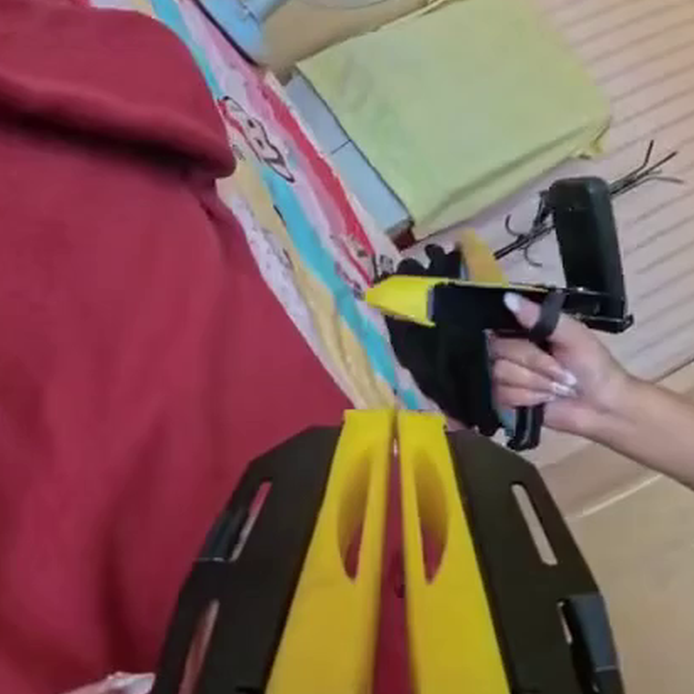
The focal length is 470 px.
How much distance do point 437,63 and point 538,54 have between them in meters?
0.473

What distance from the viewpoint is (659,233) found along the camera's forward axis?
216.8cm

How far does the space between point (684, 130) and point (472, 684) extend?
2963mm

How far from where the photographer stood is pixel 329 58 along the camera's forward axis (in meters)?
1.992

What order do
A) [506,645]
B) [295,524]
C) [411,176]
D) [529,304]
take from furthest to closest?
[411,176] > [529,304] > [295,524] > [506,645]

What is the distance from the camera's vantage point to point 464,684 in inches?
2.22

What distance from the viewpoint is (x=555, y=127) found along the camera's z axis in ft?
6.257

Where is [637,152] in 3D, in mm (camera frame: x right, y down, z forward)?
(1476, -1083, 2128)

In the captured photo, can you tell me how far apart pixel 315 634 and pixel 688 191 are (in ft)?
9.448

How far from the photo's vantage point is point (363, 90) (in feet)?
6.532

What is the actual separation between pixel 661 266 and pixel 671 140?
70.7 centimetres

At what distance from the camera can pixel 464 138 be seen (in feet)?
6.422

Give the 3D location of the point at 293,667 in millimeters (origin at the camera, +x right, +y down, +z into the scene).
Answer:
(-9, 48, 61)

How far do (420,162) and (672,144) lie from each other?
4.717 feet

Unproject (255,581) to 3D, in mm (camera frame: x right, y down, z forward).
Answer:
(-17, 40, 75)

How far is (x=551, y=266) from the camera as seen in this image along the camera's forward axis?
2.162 meters

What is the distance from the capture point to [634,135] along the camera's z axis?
2121 millimetres

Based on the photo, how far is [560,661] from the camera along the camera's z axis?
0.187 ft

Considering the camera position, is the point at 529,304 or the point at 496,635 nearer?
the point at 496,635

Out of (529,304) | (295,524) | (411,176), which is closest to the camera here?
(295,524)

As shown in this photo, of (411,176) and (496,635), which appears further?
(411,176)

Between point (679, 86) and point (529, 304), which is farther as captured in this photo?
point (679, 86)
